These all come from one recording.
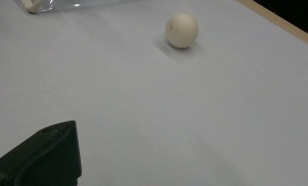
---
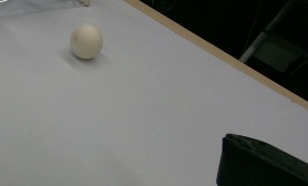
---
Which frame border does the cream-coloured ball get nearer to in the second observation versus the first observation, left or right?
left
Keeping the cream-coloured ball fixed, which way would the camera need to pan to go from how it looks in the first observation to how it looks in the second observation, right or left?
right
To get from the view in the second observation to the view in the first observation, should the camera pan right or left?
left
